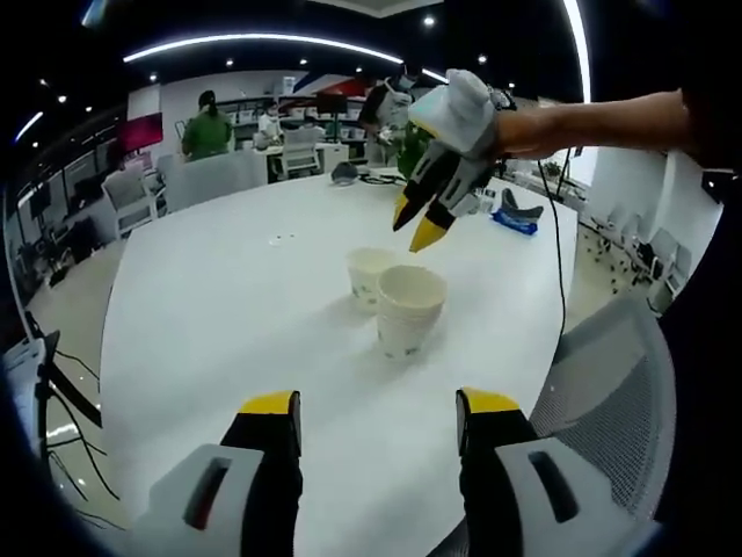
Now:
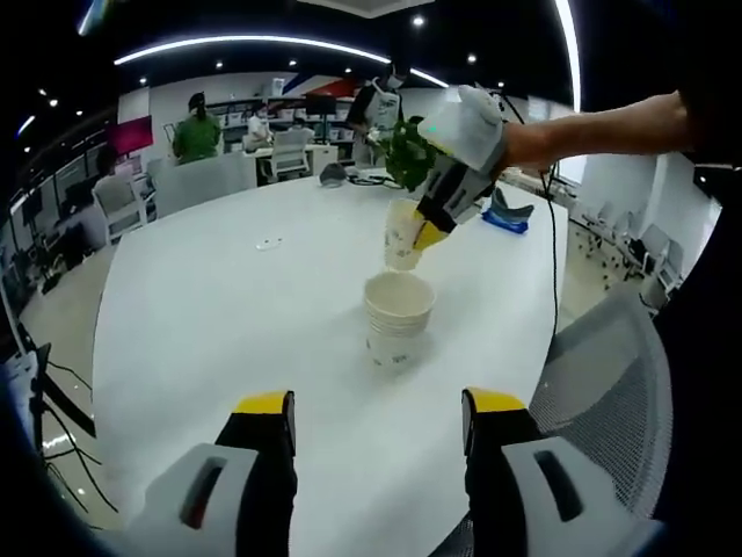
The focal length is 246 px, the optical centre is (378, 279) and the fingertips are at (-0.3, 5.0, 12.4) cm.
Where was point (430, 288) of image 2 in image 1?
[442, 281]
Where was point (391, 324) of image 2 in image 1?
[404, 315]
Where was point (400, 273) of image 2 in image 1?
[412, 266]
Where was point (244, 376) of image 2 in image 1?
[254, 371]
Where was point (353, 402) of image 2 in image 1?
[362, 396]
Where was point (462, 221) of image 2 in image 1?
[460, 213]
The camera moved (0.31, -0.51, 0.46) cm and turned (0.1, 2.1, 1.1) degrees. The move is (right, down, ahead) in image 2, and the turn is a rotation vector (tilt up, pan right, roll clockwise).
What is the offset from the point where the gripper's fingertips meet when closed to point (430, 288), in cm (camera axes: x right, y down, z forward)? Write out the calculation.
Match in image 1: (442, 281)
Lens distortion: small
Without the rotation = (442, 281) rotated by (-0.1, -2.1, -1.1) degrees = (432, 280)
Parallax in y = 280 - 288 = -8 px, too small to triangulate
Estimated depth ≈ 26.5 cm
Right of the camera = (x - centre x) × depth / focal length = (430 - 378) × 26.5 / 246 = 5.6 cm
Down from the camera = (y - centre y) × depth / focal length = (288 - 279) × 26.5 / 246 = 1.0 cm
From the fingertips = (right, down, depth) - fingertips = (5.6, 1.0, 26.5) - (-0.3, 5.0, 12.4) = (5.9, -4.0, 14.1) cm
Between the fingers? no
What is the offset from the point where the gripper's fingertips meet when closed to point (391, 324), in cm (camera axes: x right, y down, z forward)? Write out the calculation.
Match in image 1: (404, 315)
Lens distortion: small
Without the rotation = (404, 315) rotated by (-0.1, -2.1, -1.1) degrees = (396, 315)
Parallax in y = 315 - 324 = -9 px, too small to triangulate
Estimated depth ≈ 23.5 cm
Right of the camera = (x - centre x) × depth / focal length = (391 - 378) × 23.5 / 246 = 1.2 cm
Down from the camera = (y - centre y) × depth / focal length = (324 - 279) × 23.5 / 246 = 4.3 cm
From the fingertips = (right, down, depth) - fingertips = (1.2, 4.3, 23.5) - (-0.3, 5.0, 12.4) = (1.5, -0.7, 11.1) cm
Between the fingers? no
